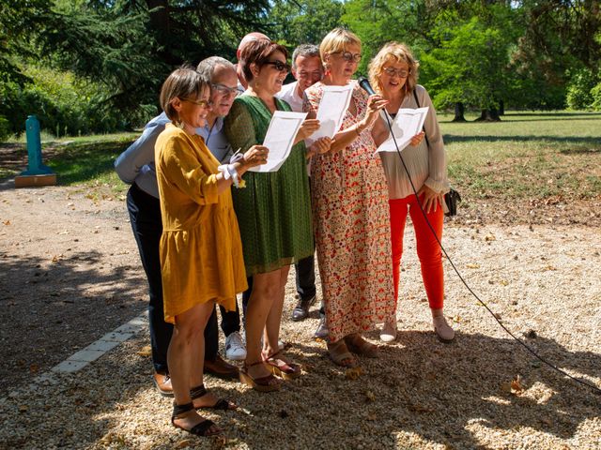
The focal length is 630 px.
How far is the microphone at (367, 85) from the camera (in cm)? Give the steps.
Opposite edges: (360, 76), (370, 95)
Physical size across the view ≈ 13.0 cm
Size in pixels = √((370 - 360)² + (95 - 76)²) = 21 px
Depth = focal length · physical size / size in pixels = 630 · 13.0 / 21 = 390.0 cm
